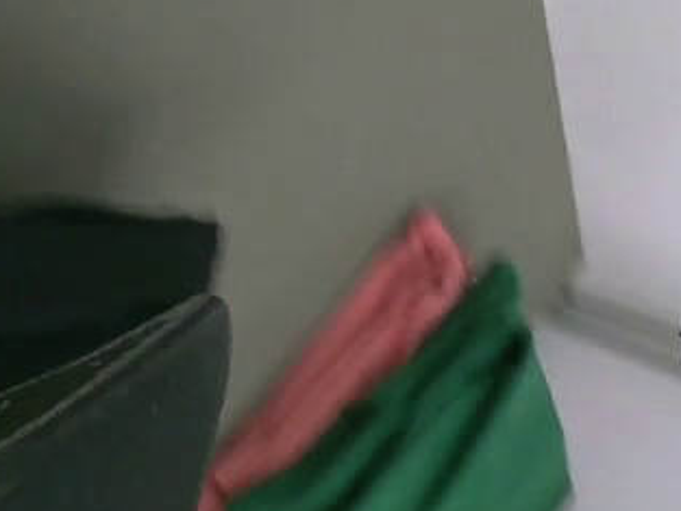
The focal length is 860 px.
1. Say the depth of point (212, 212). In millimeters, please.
373 millimeters
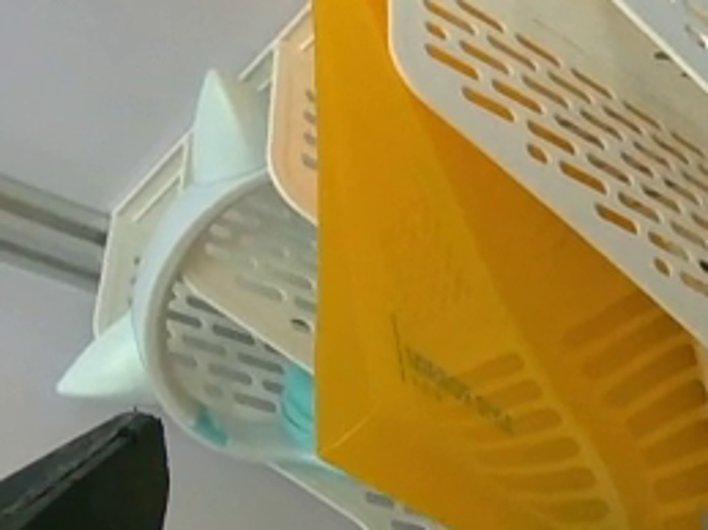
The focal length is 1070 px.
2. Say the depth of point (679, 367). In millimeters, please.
462 millimeters
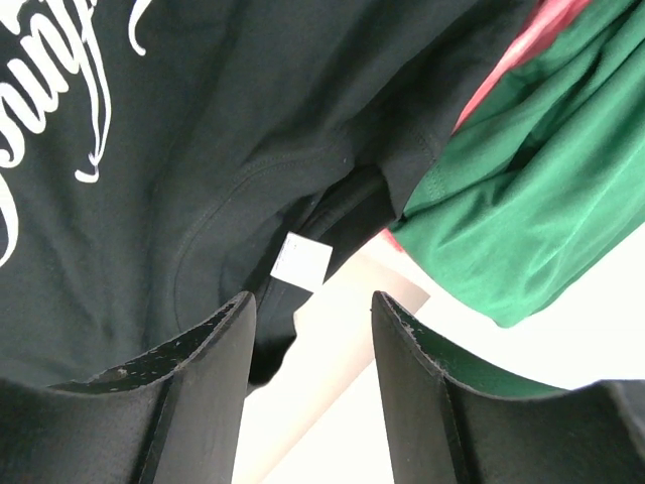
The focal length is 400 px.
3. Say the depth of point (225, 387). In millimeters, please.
99 millimeters
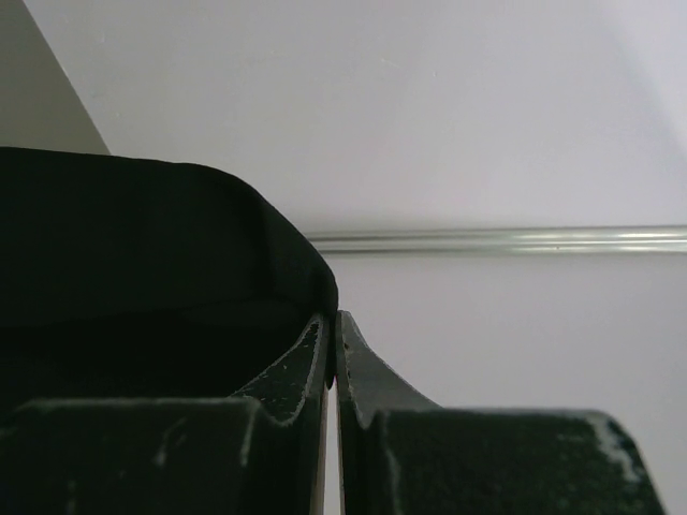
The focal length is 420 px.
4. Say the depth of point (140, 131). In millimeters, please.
552 millimeters
